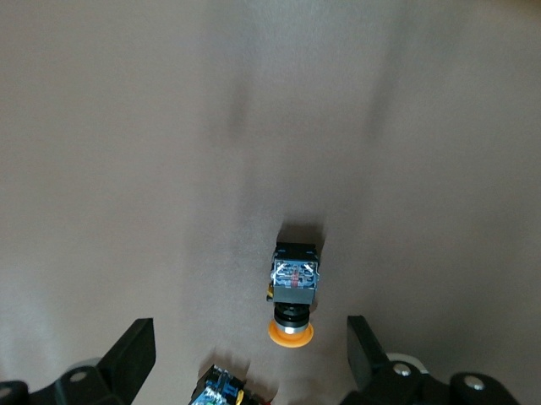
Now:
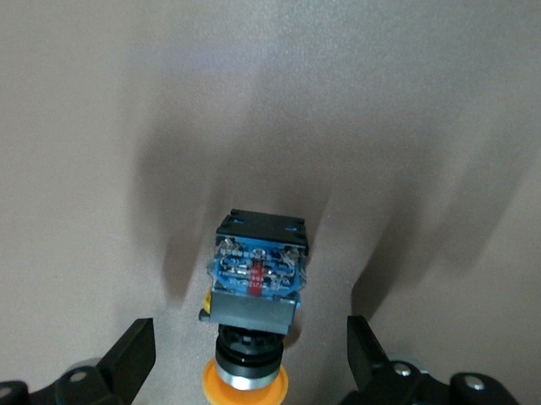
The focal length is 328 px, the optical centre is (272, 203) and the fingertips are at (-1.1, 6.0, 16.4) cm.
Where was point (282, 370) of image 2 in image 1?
[309, 324]
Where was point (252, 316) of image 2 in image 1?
[293, 297]
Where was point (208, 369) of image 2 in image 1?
[271, 324]
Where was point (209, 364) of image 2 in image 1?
[271, 322]
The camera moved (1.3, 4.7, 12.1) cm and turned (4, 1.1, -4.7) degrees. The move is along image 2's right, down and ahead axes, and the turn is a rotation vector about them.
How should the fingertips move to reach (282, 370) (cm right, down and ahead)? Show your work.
In image 1: (309, 324)
Lens distortion: small, but the shift is too small to rely on once the turn is undone
Depth ~ 15.0 cm
Right of the camera = (x - centre x) * depth / focal length = (282 - 272) * 15.0 / 328 = 0.5 cm
Down from the camera = (y - centre y) * depth / focal length = (370 - 203) * 15.0 / 328 = 7.6 cm
Offset = (right, down, depth) - fingertips = (0.5, 7.6, 15.0) - (-1.1, 6.0, 16.4) = (1.6, 1.6, -1.4) cm
If I closed now, would that point be between the fingertips? maybe
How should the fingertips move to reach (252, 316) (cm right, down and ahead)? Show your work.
In image 1: (293, 297)
Lens distortion: small, but the shift is too small to rely on once the turn is undone
Depth ~ 12.4 cm
Right of the camera = (x - centre x) * depth / focal length = (252 - 272) * 12.4 / 328 = -0.8 cm
Down from the camera = (y - centre y) * depth / focal length = (316 - 203) * 12.4 / 328 = 4.3 cm
Offset = (right, down, depth) - fingertips = (-0.8, 4.3, 12.4) - (-1.1, 6.0, 16.4) = (0.3, -1.7, -4.0) cm
If I closed now, would that point be between the fingertips? no
